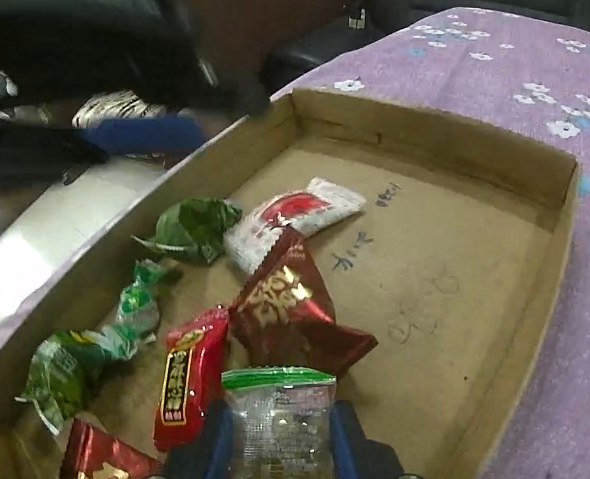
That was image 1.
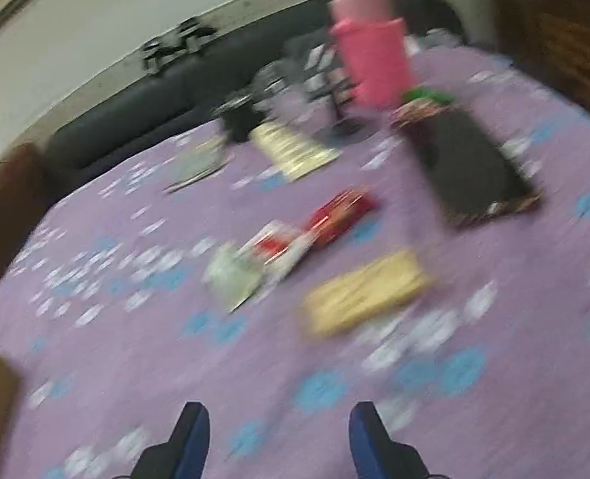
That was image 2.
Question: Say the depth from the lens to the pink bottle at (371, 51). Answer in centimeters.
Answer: 38.3 centimetres

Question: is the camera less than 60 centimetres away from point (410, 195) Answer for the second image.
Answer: yes

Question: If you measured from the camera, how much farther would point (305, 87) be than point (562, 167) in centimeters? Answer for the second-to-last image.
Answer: 9.8 centimetres

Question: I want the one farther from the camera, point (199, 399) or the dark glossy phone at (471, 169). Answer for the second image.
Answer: the dark glossy phone at (471, 169)

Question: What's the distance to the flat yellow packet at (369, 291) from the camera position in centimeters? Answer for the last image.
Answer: 21.9 centimetres

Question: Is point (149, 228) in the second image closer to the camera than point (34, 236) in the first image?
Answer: yes

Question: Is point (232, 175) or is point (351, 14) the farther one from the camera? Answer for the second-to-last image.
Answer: point (351, 14)

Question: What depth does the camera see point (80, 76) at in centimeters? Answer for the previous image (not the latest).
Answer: 8.4 centimetres

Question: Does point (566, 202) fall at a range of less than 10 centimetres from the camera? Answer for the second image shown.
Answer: no

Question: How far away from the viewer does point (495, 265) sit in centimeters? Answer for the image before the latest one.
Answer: 16.6 centimetres

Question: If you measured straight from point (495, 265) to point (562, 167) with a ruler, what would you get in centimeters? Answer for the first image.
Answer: 7.0 centimetres

